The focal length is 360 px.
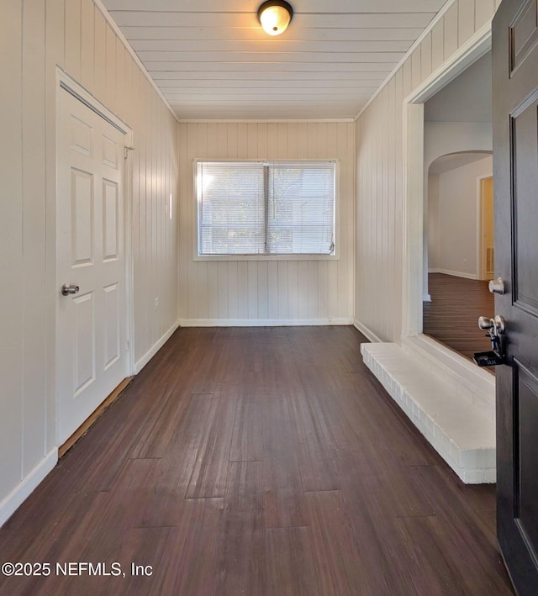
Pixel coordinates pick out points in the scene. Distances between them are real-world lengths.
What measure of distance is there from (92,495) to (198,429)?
71cm

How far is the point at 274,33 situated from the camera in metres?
2.60

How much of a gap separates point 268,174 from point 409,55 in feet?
7.15

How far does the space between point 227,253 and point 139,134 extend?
1975mm

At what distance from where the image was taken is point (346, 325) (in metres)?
4.99

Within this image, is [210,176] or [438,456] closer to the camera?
[438,456]

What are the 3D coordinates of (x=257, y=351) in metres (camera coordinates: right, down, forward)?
(-0.12, 0.57, 3.85)

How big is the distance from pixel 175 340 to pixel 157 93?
269cm

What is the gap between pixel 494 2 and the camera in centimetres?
193

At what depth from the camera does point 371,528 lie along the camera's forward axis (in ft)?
4.65

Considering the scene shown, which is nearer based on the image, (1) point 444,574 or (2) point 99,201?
(1) point 444,574

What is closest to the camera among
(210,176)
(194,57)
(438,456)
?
(438,456)

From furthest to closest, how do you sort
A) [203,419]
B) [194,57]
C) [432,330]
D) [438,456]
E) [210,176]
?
[210,176] > [432,330] > [194,57] > [203,419] > [438,456]

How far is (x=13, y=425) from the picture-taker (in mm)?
1513

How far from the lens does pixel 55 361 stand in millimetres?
1877

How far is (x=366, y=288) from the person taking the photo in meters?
4.45

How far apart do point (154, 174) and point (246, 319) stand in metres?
2.22

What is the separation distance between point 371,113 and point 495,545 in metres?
4.11

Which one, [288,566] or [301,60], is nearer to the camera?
[288,566]

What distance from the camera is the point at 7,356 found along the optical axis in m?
1.47

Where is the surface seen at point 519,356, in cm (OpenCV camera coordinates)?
(74, 17, 108)

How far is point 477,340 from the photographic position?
10.5 ft

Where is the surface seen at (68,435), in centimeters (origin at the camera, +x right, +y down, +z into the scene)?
(-113, 78, 205)
